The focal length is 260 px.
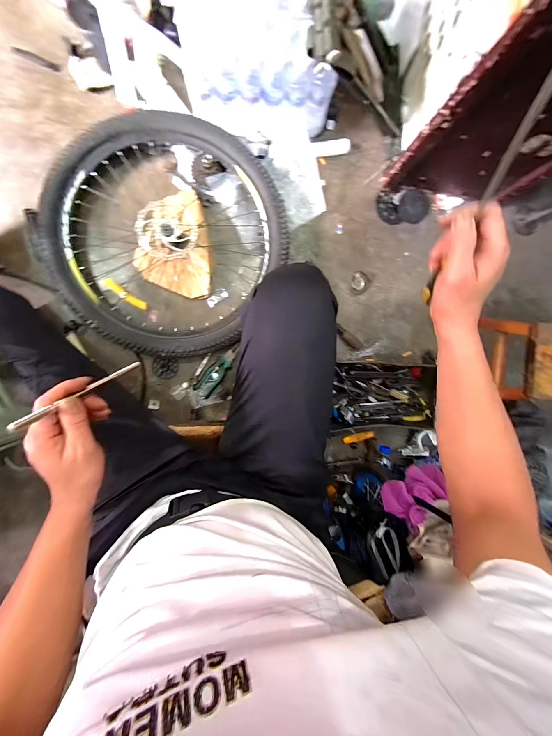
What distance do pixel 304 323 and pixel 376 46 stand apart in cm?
99.7

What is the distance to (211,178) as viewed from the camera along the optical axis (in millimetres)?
775

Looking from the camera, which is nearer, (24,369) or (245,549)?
(245,549)

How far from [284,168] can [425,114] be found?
1.403ft

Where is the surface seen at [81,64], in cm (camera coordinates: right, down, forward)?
(-53.1, -82.9, 72.2)

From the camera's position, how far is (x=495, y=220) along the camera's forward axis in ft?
0.87

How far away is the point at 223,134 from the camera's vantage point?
750mm

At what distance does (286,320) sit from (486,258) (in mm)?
228

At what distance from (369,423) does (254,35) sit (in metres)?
1.06

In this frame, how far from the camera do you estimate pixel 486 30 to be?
0.57 meters

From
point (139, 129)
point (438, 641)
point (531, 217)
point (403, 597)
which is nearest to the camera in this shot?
point (438, 641)

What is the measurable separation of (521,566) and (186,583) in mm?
317

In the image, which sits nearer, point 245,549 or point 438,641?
point 438,641

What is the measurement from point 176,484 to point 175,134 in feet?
2.98

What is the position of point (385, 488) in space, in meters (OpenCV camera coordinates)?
(0.256, 0.281, 0.619)

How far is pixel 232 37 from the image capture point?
23.48 inches

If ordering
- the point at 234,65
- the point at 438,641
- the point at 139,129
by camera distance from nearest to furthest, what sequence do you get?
the point at 438,641 < the point at 234,65 < the point at 139,129

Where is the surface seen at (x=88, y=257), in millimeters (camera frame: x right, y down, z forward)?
(-539, -317, 759)

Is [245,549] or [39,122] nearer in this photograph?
[245,549]

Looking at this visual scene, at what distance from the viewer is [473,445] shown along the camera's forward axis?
320 mm

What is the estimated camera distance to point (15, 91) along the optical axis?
28.11 inches

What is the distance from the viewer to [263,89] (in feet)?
2.19

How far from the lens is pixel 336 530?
835 millimetres
